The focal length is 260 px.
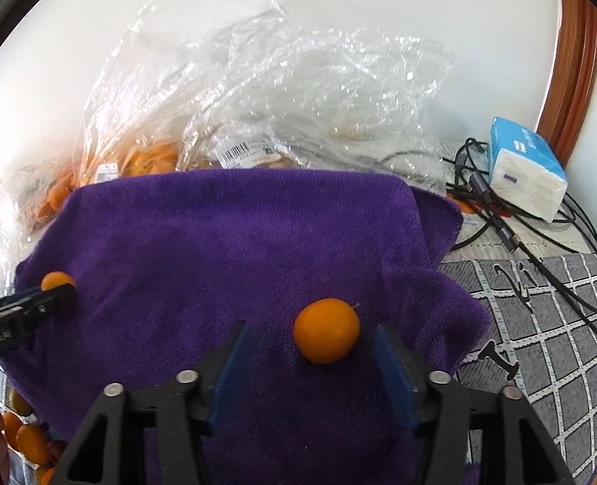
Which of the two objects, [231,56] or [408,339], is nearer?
[408,339]

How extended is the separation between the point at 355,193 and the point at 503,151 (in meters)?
0.167

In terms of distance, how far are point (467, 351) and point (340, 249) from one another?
102mm

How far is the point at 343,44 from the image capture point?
17.8 centimetres

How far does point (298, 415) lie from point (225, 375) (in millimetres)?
57

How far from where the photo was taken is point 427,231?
0.174 metres

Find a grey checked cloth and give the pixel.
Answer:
[542,331]

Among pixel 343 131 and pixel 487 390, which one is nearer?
pixel 487 390

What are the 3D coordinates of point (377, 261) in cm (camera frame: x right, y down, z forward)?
(5.0, 1.2, 16.2)

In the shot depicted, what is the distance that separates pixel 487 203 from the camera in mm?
193

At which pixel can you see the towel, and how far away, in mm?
[223,233], 190 mm

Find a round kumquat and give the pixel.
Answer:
(326, 330)

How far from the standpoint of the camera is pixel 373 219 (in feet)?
0.569

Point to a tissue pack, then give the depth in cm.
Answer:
(525,169), 17.6 cm

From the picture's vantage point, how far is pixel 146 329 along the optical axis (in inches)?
5.54

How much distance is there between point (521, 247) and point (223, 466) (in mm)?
266

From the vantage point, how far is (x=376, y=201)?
17.2 cm

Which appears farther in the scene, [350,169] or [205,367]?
[350,169]

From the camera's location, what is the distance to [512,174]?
7.46 inches

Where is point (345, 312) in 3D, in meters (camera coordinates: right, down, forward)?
(0.021, 0.032, 0.117)

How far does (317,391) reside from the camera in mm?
115
